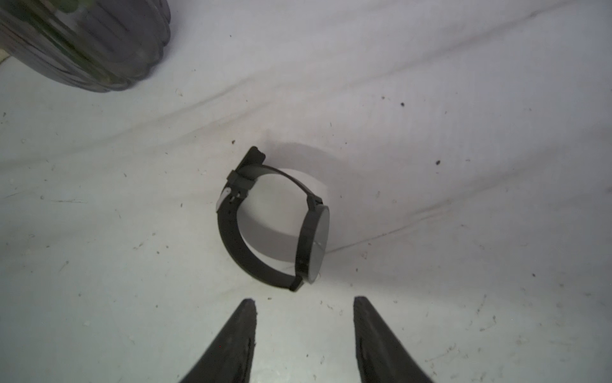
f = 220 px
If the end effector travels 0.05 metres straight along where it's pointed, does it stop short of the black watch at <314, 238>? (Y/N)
N
